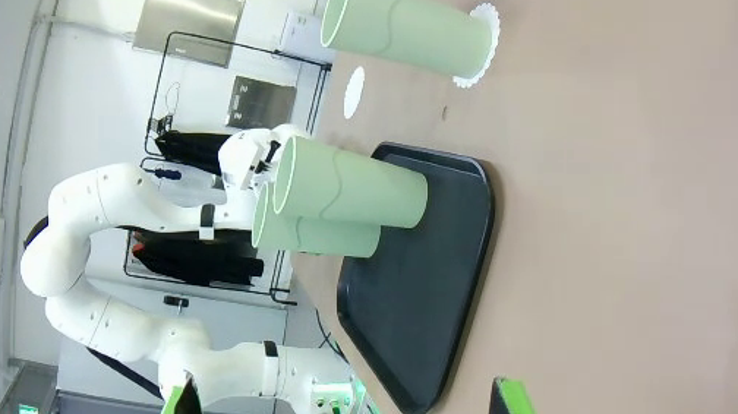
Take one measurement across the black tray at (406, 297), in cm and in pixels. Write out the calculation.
Actual size ≈ 26.5 cm
Edges: (381, 382), (443, 153)
Size in the image = sqrt((443 - 381)^2 + (382 - 153)^2) = 237 px
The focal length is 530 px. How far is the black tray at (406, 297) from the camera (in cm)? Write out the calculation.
Distance = focal length * actual size / size in the image = 530 * 26.5 / 237 = 59.3 cm
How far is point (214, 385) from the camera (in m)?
0.939
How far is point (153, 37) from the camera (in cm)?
382.4
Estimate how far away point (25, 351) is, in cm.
409.4
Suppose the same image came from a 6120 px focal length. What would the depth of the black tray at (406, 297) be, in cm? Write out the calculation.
Distance = focal length * actual size / size in the image = 6120 * 26.5 / 237 = 684.3 cm
